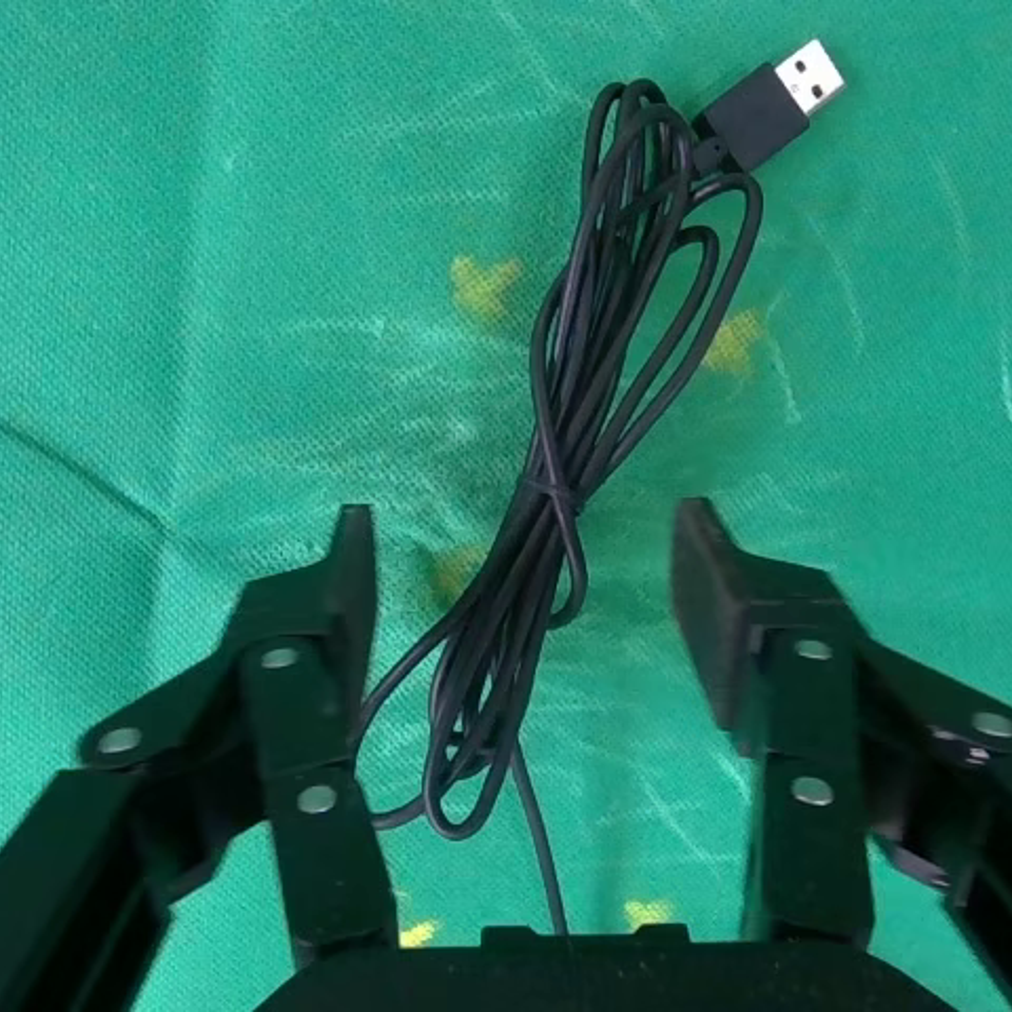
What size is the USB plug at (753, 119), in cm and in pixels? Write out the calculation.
True size: about 3.4 cm
Edges: (697, 162), (831, 61)
Size in the image = sqrt((831 - 697)^2 + (162 - 61)^2) = 168 px
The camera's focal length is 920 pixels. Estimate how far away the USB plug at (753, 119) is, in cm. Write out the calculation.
Distance = focal length * true size / size in the image = 920 * 3.4 / 168 = 18.6 cm
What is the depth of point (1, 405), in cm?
16.6
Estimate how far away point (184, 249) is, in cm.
16.7
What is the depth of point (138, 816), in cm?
9.5
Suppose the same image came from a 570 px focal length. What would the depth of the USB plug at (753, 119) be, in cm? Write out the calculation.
Distance = focal length * true size / size in the image = 570 * 3.4 / 168 = 11.5 cm
